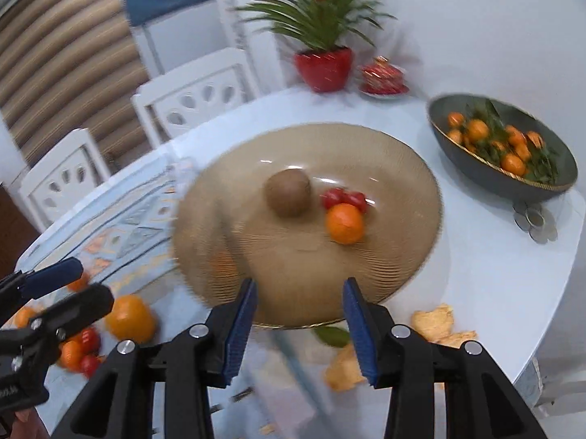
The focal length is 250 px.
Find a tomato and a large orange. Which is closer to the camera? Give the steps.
Tomato: pixel (332, 196), depth: about 29.1 cm
Large orange: pixel (343, 222), depth: about 24.9 cm
Comparison: 24.9 < 29.1
Closer to the camera: large orange
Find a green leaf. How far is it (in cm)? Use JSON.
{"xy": [337, 337], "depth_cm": 20.6}
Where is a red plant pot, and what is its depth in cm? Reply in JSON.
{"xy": [325, 72], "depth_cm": 53.4}
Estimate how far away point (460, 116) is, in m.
0.334
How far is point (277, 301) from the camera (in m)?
0.233
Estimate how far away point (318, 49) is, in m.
0.516
